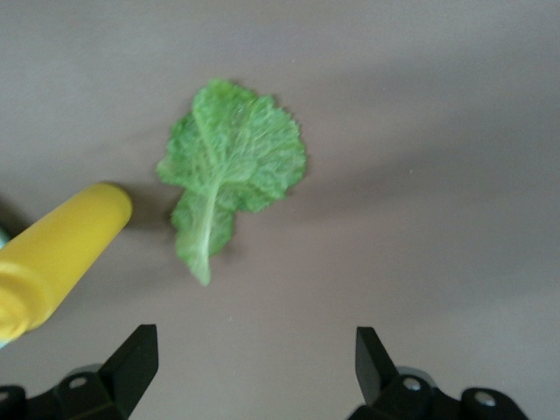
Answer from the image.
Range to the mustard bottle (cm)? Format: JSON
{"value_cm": 21.0}
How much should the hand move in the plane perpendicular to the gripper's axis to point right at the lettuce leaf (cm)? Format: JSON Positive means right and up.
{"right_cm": -3.2, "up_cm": 7.8}
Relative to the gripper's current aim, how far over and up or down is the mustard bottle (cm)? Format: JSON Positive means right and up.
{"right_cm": -13.0, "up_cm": 2.8}
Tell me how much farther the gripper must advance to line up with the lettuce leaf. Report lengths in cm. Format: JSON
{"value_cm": 13.2}
